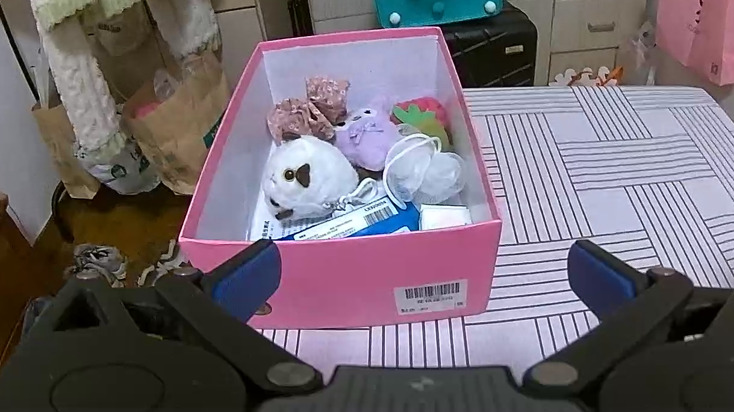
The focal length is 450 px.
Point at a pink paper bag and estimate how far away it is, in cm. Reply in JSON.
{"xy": [700, 29], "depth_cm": 93.9}
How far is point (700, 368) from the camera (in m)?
0.051
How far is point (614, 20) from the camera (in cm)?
131.4
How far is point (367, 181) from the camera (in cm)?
41.2
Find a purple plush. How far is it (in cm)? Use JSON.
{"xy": [365, 138], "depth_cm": 43.5}
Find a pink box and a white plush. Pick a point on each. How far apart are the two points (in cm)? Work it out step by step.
Pink box: at (345, 282), depth ≈ 27.5 cm
White plush: at (305, 176), depth ≈ 36.9 cm
Difference across the image ≈ 7.7 cm
Depth difference = 36.9 - 27.5 = 9.4 cm
Total distance = √(difference across the image² + depth difference²) = √(7.7² + 9.4²) = 12.2 cm
